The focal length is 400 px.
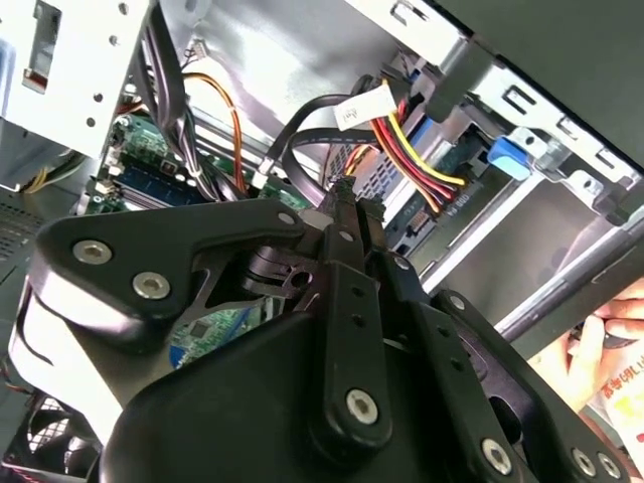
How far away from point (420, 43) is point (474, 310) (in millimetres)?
82

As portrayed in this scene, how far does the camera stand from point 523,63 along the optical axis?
122 mm

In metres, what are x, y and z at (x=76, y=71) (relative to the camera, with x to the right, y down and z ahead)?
(-0.079, -0.054, 0.128)

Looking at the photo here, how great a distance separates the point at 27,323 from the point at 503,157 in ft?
0.501

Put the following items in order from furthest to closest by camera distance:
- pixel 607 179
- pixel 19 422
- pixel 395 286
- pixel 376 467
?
pixel 19 422, pixel 607 179, pixel 395 286, pixel 376 467

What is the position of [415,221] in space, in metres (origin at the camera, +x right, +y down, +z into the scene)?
(0.043, -0.008, 0.181)

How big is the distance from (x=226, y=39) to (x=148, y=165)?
0.108 metres

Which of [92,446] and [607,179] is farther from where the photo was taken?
[92,446]

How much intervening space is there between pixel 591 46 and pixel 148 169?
0.908 ft

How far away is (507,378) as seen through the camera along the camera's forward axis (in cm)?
9.9

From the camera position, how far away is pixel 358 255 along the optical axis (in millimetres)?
115

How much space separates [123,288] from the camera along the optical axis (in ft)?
0.221

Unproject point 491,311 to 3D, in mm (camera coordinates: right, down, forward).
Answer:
(100, 42, 232)

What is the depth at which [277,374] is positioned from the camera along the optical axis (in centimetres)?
7.0

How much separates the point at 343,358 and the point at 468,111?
132mm

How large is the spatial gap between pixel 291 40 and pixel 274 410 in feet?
0.867

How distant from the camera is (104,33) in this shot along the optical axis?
122 mm

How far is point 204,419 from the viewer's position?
2.26 inches

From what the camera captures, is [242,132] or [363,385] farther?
[242,132]

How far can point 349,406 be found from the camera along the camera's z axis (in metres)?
0.062

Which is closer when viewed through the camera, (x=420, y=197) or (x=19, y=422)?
(x=420, y=197)

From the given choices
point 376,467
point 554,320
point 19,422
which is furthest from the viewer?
point 19,422

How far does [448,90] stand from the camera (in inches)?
5.06
